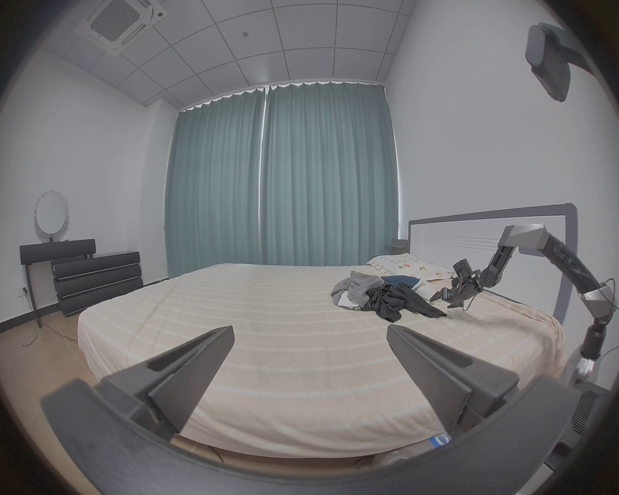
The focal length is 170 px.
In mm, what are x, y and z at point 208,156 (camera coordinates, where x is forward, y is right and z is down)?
(1958, -1413, -1274)

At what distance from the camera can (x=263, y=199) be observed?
1957mm

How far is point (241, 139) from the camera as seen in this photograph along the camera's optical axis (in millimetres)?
1910

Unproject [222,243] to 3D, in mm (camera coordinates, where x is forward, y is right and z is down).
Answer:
(2047, -1132, -46)

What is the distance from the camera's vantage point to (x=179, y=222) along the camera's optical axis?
206.4 centimetres

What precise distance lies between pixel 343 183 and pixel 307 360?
187.8cm

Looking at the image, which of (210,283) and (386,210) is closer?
(210,283)

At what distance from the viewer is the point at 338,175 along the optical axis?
1.88 m

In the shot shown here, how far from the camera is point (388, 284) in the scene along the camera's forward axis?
75.8 cm

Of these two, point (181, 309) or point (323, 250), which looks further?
point (323, 250)

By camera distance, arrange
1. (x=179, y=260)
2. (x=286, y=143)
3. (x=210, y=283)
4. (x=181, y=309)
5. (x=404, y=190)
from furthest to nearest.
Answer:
(x=179, y=260) > (x=286, y=143) > (x=404, y=190) > (x=210, y=283) > (x=181, y=309)

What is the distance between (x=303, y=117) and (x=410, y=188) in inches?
62.56

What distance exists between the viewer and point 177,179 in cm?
201.0

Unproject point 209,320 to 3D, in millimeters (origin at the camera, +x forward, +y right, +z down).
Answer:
(537, -374, 275)

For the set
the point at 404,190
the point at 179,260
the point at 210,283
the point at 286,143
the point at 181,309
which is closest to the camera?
the point at 181,309

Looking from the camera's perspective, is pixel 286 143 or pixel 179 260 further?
pixel 179 260

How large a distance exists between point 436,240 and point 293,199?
153.3cm

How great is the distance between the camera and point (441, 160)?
990mm

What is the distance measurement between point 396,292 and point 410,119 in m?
1.80

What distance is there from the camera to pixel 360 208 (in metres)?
1.91

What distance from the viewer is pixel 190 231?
206.5cm

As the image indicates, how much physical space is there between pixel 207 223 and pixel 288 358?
220.1 cm

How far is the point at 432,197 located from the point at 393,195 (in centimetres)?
71.6
